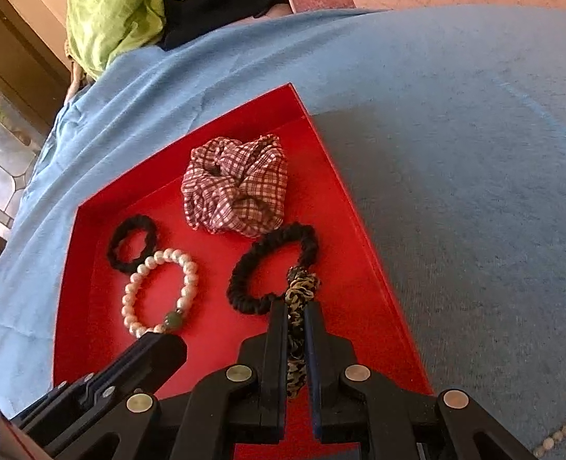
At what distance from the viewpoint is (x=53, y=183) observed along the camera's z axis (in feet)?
1.264

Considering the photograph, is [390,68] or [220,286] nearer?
[220,286]

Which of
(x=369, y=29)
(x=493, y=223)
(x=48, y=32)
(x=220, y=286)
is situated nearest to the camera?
(x=493, y=223)

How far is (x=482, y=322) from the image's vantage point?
0.418 ft

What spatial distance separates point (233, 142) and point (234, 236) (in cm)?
6.7

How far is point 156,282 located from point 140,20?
0.506 meters

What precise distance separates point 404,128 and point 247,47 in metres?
0.275

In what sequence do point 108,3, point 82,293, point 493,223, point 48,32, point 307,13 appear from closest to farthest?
1. point 493,223
2. point 82,293
3. point 307,13
4. point 108,3
5. point 48,32

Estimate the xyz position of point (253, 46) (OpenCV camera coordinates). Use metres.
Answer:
(-0.040, -0.242, 0.372)

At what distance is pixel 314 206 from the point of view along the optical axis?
201mm

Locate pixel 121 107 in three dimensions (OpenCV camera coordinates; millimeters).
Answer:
(-234, -176, 394)

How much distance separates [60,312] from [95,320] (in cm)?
3.3

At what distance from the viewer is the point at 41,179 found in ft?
1.476

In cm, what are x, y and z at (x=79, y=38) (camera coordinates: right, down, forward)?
(-41.9, -38.9, 46.4)

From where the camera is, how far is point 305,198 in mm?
208

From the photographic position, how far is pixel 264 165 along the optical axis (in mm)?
204

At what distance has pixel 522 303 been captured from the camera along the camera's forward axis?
0.398ft

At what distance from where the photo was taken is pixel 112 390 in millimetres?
107

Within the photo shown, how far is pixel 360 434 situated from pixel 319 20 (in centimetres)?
43.8

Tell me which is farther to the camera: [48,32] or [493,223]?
[48,32]

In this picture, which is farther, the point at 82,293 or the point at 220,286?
the point at 82,293

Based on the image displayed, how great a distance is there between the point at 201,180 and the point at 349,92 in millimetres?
147

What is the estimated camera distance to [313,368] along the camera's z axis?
84 millimetres
